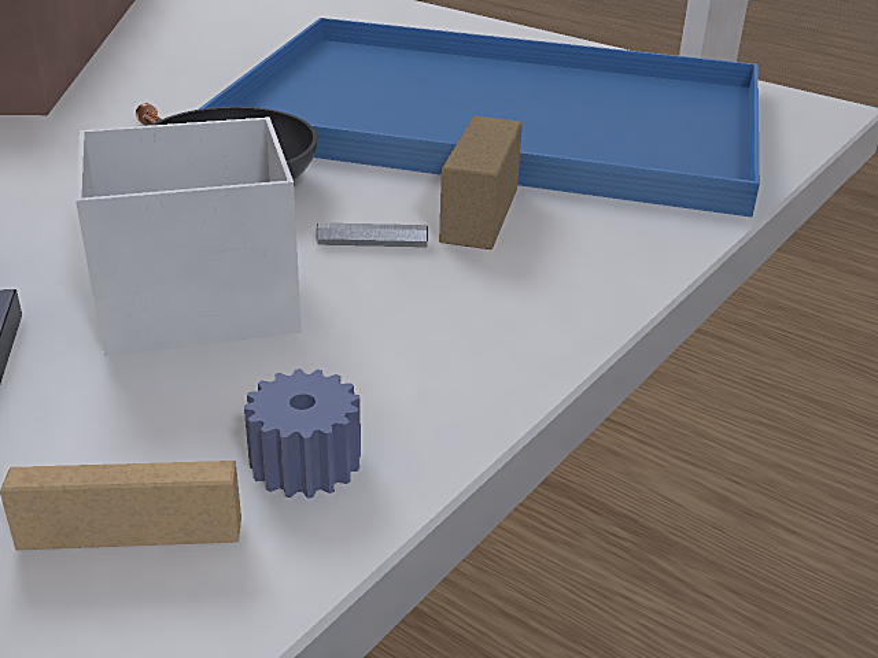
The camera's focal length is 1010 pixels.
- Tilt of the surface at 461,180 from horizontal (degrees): 90
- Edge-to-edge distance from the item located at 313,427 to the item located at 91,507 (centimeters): 1.4
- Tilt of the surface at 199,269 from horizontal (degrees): 90
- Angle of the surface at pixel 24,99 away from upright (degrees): 0
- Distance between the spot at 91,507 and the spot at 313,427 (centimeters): 6.5
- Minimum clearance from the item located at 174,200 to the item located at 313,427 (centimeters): 5.7
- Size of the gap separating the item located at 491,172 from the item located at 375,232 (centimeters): 0.5
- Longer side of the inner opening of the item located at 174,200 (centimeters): 6.8
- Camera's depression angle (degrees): 33
